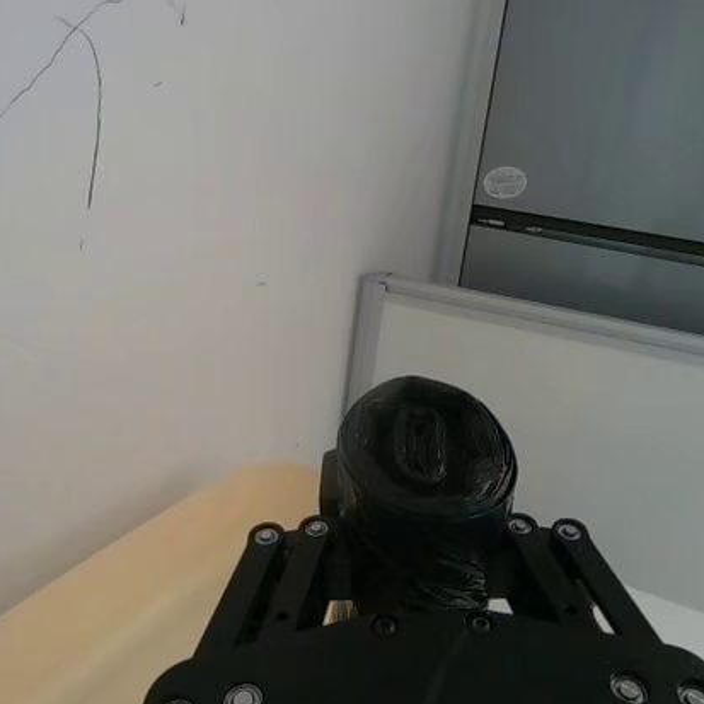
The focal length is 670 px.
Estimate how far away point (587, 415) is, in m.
0.78
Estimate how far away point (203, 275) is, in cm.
54.3
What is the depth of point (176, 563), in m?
0.58
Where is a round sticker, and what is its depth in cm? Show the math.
Location: (507, 183)
Endpoints: (481, 182), (525, 182)
Size in pixels = 525 - 481 = 44 px
Physical size ≈ 6.9 cm
Depth = focal length * physical size / size in pixels = 670 * 6.9 / 44 = 105.1 cm
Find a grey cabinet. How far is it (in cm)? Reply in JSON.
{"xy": [694, 121], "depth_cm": 96.2}
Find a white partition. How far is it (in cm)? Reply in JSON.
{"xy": [694, 454], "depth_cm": 76.6}
